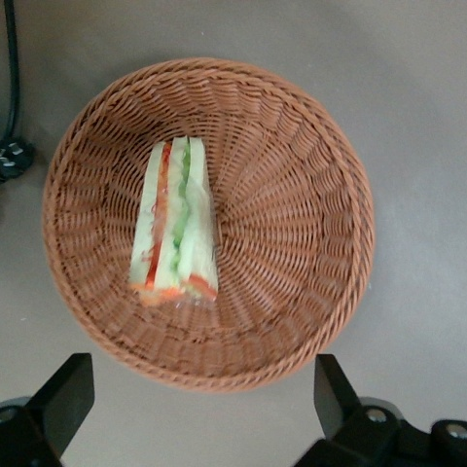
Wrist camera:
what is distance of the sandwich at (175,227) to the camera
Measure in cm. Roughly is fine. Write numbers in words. Twenty-eight centimetres
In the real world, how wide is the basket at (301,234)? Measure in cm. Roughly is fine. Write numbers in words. Twenty-nine centimetres
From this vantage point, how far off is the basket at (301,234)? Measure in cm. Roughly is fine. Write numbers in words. Thirty-five centimetres
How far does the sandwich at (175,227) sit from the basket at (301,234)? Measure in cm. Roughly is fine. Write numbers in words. Thirteen centimetres
